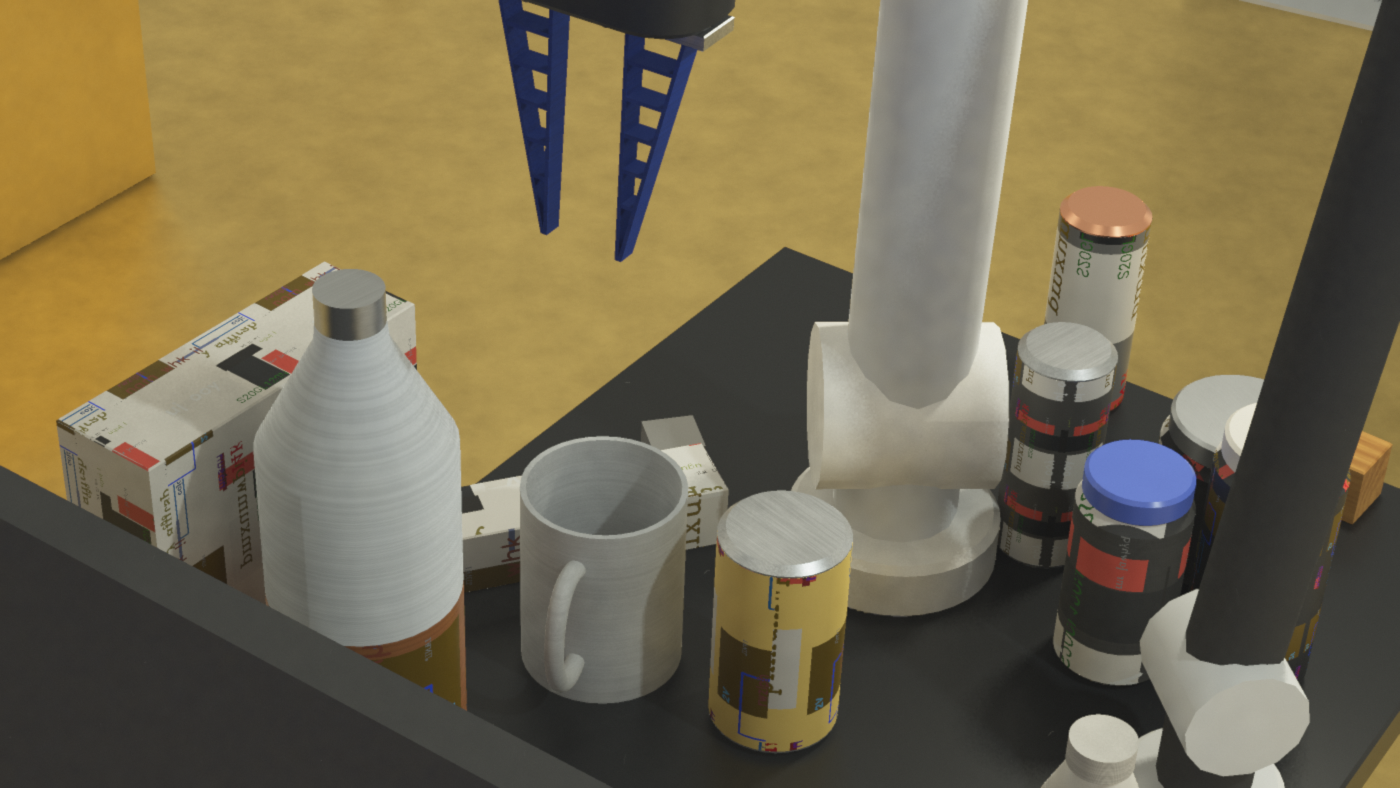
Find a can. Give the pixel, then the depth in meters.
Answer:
(779, 620), 1.224 meters

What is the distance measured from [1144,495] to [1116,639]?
8.7 cm

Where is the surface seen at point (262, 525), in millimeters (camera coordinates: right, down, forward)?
(-188, 57, 1096)

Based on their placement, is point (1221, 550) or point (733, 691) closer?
point (1221, 550)

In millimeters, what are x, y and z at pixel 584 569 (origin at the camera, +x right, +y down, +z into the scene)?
(-57, 86, 1254)

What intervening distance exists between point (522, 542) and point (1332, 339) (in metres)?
0.429

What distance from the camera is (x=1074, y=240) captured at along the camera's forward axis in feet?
4.786

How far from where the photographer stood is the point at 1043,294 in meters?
2.750

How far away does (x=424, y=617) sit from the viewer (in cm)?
110.8

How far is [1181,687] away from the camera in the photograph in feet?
3.837

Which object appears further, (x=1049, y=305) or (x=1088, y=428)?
(x=1049, y=305)

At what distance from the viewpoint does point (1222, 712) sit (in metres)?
1.158

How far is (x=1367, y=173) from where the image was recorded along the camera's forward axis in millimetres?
1020

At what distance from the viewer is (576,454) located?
131.1 centimetres

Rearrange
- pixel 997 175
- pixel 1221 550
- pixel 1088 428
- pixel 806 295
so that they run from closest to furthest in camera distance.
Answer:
pixel 1221 550, pixel 997 175, pixel 1088 428, pixel 806 295

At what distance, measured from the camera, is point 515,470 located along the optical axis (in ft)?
4.802

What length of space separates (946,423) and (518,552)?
24.2 cm

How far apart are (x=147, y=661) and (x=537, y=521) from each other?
1.439ft
